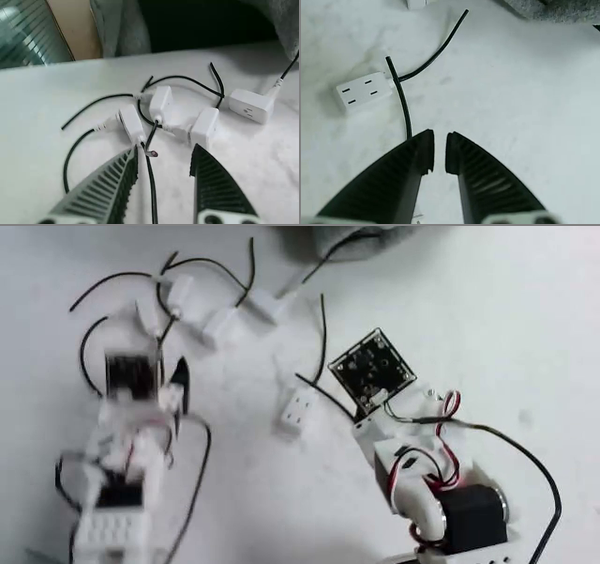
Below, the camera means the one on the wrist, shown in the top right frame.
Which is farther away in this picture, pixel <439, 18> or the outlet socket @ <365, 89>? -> pixel <439, 18>
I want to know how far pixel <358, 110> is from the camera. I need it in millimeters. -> 271 millimetres
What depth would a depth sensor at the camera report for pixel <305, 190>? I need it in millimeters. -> 241 millimetres
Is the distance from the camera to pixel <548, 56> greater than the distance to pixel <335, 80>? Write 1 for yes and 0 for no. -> 1
